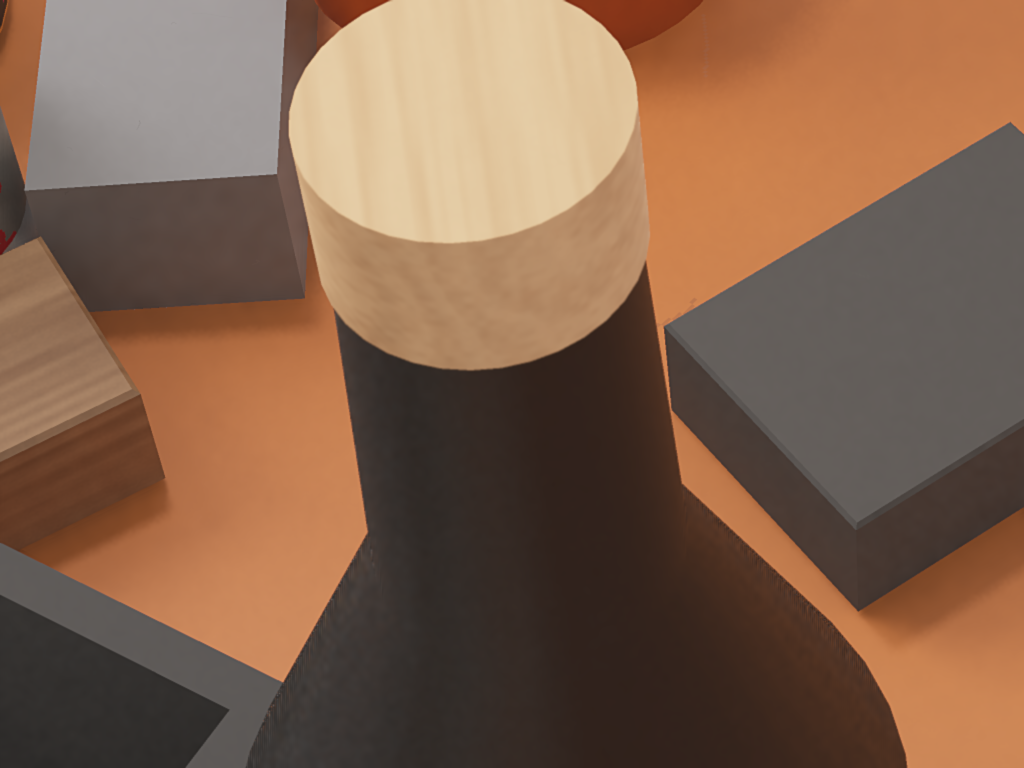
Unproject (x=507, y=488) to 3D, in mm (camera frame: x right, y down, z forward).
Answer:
(0, 9, 306)

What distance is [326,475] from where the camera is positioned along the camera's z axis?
25.33 inches

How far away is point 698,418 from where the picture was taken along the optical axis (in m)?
0.63

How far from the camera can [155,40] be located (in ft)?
2.19

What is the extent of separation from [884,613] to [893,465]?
0.100 feet

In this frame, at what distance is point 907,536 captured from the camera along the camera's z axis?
0.60 metres

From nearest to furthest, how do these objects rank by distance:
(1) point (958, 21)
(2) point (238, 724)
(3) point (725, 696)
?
1. (3) point (725, 696)
2. (2) point (238, 724)
3. (1) point (958, 21)

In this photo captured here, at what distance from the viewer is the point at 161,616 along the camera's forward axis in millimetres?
627

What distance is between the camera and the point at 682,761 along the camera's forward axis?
1.107 ft

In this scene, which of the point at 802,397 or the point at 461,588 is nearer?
the point at 461,588

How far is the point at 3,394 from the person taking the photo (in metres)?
0.63

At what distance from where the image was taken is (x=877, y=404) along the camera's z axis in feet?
1.99

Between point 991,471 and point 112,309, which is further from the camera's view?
point 112,309

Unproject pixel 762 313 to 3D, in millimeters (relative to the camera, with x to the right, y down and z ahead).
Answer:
(46, -13, 623)

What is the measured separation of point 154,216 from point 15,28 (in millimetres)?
95

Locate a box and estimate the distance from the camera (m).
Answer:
[876,374], 0.611 m

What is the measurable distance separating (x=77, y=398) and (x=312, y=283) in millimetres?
68

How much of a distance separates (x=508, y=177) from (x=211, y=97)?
380 millimetres
